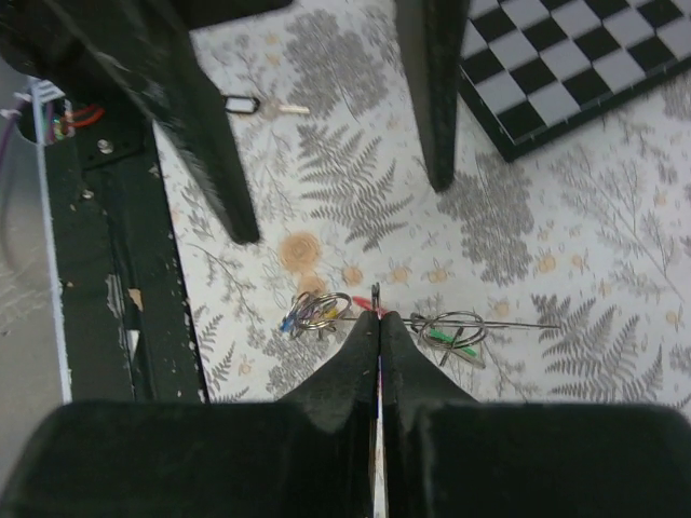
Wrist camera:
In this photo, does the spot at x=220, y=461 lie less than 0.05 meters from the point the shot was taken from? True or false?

true

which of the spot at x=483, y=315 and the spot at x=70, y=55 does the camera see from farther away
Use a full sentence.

Seen from the camera, of the spot at x=483, y=315 and the spot at x=70, y=55 the further one is the spot at x=70, y=55.

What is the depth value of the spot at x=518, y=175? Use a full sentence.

The spot at x=518, y=175 has a depth from the camera of 0.430 meters.

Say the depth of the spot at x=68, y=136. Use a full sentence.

The z-distance from the camera to the spot at x=68, y=136 is 0.534 meters.

